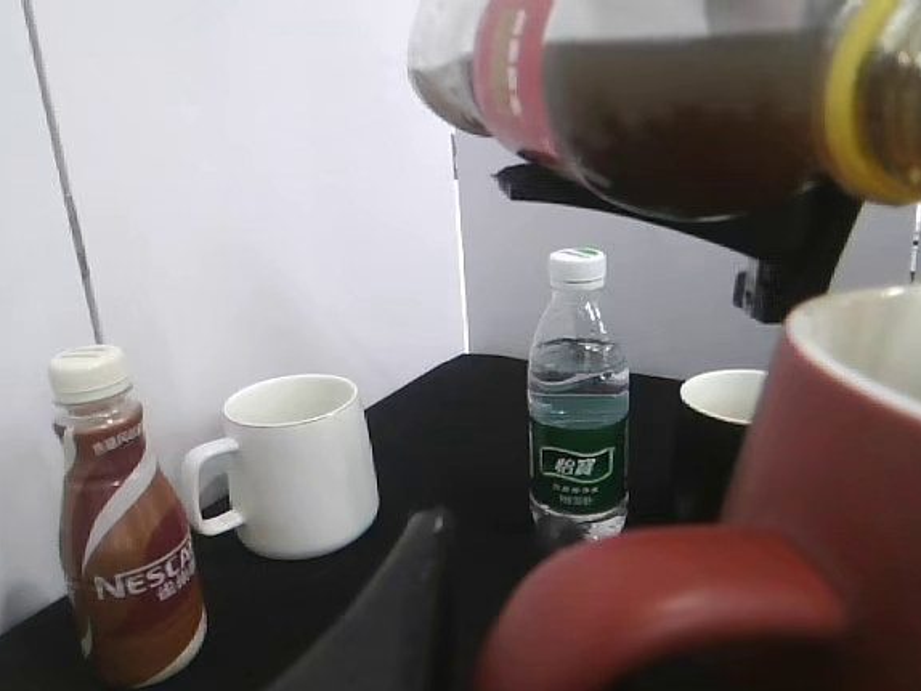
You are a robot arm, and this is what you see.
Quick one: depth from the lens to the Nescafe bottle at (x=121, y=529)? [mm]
Roughly 360 mm
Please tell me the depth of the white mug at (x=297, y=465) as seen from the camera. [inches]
Roughly 18.3 in
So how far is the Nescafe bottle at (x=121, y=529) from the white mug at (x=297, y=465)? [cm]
Roughly 11.9 cm
